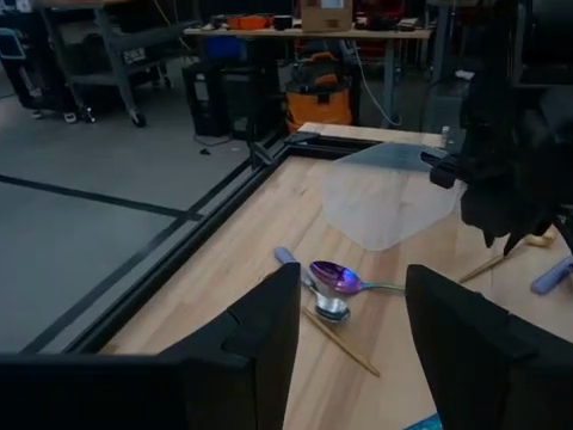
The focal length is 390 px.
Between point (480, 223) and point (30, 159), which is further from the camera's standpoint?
point (30, 159)

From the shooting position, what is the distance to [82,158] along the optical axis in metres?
3.095

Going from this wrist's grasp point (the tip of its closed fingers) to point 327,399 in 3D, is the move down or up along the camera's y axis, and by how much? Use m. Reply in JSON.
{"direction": "down", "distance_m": 0.144}

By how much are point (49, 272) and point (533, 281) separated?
6.797 ft

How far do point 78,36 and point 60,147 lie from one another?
114.6cm

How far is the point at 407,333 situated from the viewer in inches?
15.38

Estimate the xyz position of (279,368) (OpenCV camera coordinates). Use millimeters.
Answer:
(-1, 31, 77)

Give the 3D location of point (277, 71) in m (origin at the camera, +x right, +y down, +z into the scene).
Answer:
(-0.068, -1.188, 3.223)

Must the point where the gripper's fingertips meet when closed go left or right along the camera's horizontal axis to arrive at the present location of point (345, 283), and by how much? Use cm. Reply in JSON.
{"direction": "right", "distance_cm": 4.8}

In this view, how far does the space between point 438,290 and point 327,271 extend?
0.372 meters

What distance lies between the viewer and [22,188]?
8.967ft

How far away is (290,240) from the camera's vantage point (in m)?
0.547

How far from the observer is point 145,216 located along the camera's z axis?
2294mm

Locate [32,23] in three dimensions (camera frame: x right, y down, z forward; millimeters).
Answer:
(-2156, -1638, 3523)

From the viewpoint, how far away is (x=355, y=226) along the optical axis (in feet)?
1.826

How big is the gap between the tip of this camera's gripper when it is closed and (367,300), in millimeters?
345

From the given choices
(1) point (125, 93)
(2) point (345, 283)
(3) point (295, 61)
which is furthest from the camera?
(1) point (125, 93)

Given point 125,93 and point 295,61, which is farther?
point 125,93

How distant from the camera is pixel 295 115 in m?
2.851

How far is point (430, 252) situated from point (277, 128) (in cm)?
271.8

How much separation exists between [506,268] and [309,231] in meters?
0.266

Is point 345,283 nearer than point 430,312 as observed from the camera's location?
No

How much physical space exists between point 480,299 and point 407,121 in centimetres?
320.9

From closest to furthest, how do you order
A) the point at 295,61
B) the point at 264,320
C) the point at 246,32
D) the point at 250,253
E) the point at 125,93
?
1. the point at 264,320
2. the point at 250,253
3. the point at 246,32
4. the point at 295,61
5. the point at 125,93

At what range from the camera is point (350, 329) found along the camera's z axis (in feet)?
1.324

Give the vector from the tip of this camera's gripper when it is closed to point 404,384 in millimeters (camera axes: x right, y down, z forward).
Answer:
(87, 135, 235)

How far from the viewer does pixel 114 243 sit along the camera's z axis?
2.100 meters
